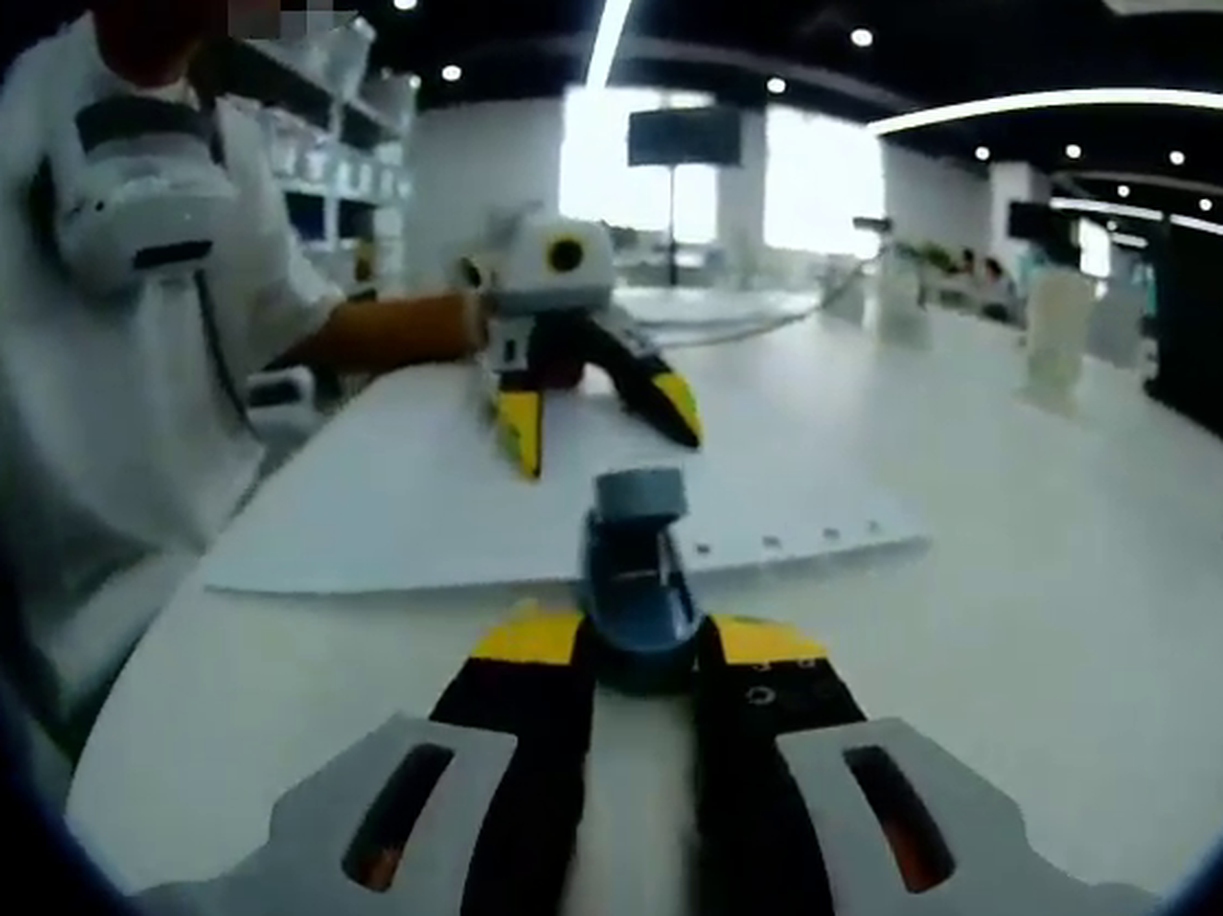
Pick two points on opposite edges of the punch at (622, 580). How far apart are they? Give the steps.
True size ≈ 2.8 cm
Endpoints: (581, 587), (683, 572)
Apparent size = sqrt((683 - 581)^2 + (587 - 572)^2) = 103 px
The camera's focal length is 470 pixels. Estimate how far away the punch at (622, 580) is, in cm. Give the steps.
Distance from the camera = focal length * true size / apparent size = 470 * 2.8 / 103 = 12.8 cm
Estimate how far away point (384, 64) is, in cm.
286.5
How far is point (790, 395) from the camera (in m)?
0.35
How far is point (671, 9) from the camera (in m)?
2.88
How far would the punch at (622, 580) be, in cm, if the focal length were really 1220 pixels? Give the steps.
Distance from the camera = focal length * true size / apparent size = 1220 * 2.8 / 103 = 33.2 cm
